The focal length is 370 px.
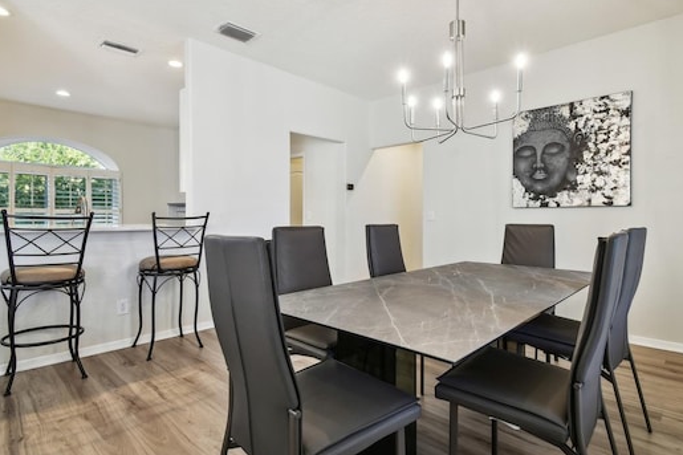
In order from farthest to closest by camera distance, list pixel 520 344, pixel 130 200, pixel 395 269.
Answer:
pixel 130 200, pixel 395 269, pixel 520 344

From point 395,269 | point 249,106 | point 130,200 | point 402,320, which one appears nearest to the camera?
point 402,320

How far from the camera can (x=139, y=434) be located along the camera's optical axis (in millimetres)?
1948

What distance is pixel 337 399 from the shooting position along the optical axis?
123cm

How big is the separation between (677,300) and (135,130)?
300 inches

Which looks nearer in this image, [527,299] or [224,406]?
[527,299]

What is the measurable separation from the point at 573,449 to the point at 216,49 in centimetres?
388

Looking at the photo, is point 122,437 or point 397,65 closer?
point 122,437

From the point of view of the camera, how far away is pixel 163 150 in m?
6.90

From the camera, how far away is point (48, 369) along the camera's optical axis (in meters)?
2.78

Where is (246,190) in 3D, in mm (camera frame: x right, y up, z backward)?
(-962, 383, -3830)

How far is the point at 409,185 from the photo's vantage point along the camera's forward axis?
6043 mm

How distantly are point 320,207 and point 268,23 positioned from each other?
253 cm

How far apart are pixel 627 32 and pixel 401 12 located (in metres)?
2.01

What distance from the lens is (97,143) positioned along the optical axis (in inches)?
244

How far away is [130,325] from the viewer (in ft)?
10.7

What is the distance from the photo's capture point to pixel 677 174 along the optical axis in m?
2.89

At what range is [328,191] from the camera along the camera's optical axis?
5076 millimetres

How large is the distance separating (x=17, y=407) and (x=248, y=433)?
6.48 ft

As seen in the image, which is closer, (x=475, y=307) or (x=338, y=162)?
(x=475, y=307)

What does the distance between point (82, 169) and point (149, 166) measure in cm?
96

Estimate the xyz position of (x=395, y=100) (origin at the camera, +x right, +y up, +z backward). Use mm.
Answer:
(730, 1698, -4887)

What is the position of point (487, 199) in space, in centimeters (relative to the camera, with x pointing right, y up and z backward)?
(160, 31, -399)
